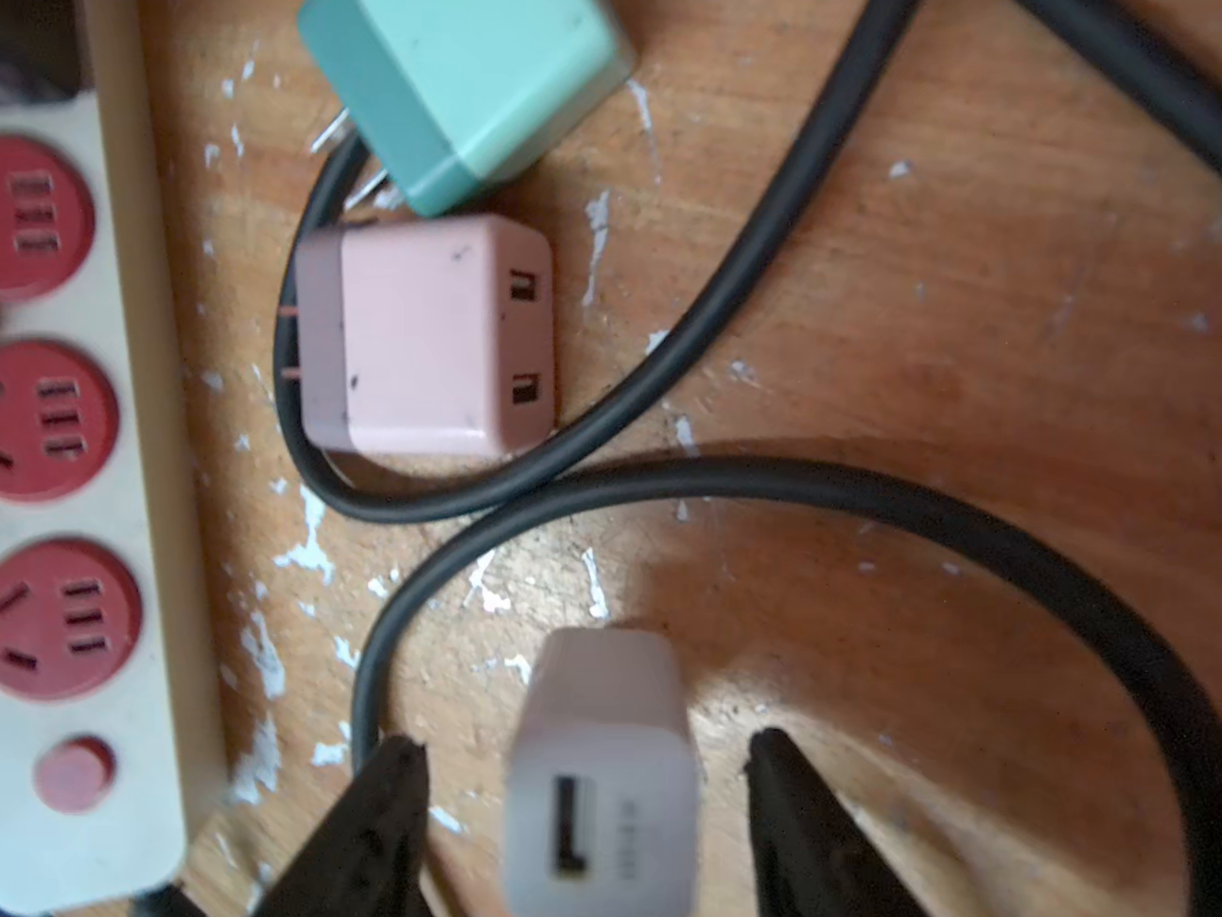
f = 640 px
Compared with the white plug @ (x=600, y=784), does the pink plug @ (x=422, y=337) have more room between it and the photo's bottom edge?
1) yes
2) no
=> 1
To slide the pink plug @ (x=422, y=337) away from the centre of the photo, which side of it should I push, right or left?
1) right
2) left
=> 1
